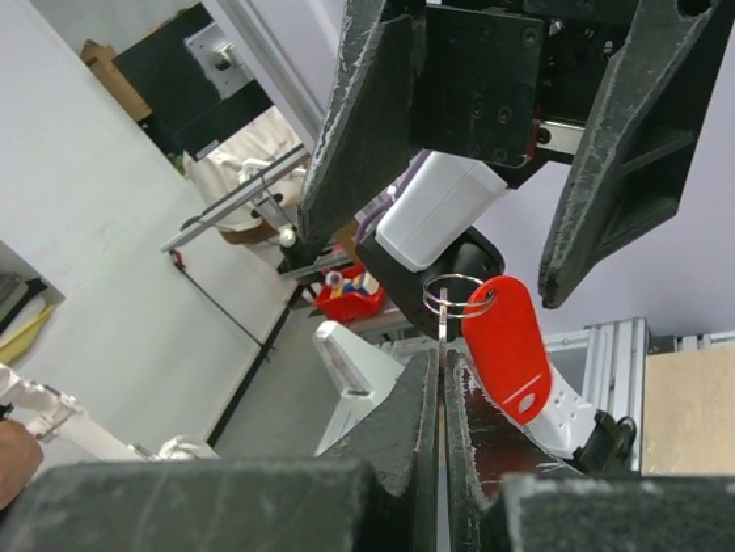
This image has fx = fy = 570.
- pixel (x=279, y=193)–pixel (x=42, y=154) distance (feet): 5.5
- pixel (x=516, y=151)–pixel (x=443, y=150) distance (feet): 0.1
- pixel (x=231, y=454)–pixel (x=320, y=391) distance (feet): 1.7
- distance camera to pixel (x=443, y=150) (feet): 0.7
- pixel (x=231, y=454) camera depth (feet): 8.9
